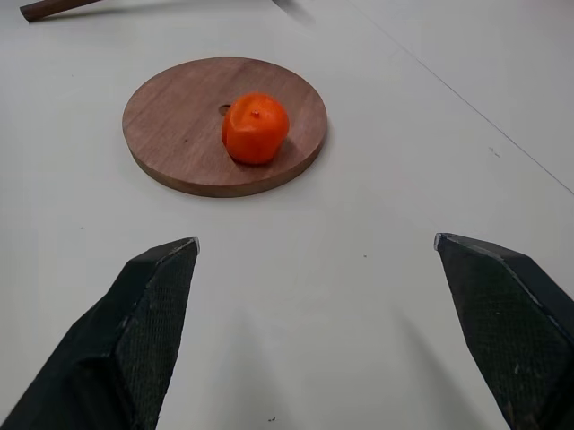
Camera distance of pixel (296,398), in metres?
0.156
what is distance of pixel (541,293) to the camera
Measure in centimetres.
6.5
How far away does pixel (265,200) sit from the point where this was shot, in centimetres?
22.0
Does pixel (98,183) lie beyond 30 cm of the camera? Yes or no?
no
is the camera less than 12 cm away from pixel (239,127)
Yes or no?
no
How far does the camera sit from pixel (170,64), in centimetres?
30.2
